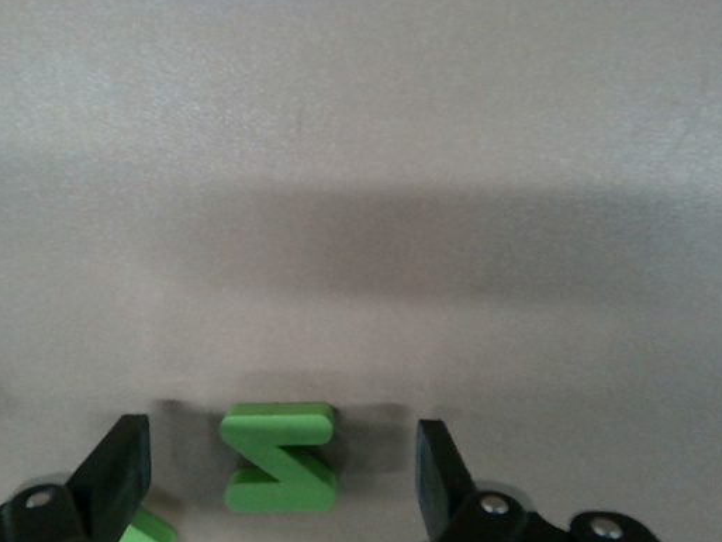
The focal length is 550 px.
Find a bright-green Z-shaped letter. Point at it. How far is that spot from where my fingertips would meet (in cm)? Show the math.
Where the fingertips would meet: at (282, 453), depth ≈ 16.4 cm
Bright-green Z-shaped letter: at (273, 434), depth ≈ 15.2 cm
Ahead = object depth − fingertip depth = 15.2 − 16.4 = -1.2 cm
Right of the fingertips ≈ -0.2 cm
Down from the fingertips ≈ -1.0 cm
Total distance = √(ahead² + right² + down²) = √((-1.2)² + (-0.2)² + (-1.0)²) = 1.6 cm
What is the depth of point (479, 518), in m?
0.105
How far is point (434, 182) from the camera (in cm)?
15.0
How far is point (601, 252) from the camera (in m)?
0.150
